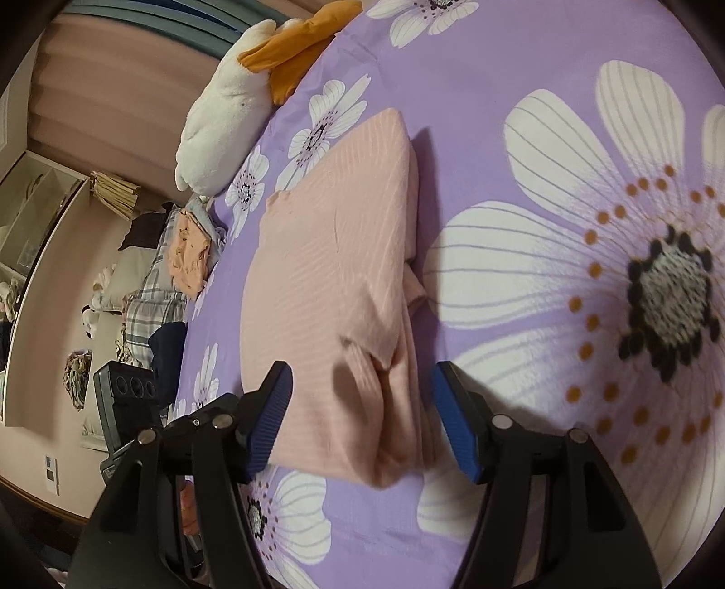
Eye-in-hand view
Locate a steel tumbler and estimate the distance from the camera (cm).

Not in the image

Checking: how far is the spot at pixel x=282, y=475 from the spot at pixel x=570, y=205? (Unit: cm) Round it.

25

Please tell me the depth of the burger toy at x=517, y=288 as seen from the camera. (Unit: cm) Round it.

Can't see any burger toy

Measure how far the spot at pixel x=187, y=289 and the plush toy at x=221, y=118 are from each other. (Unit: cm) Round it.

55

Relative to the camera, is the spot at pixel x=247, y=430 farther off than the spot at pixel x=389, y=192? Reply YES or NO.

NO

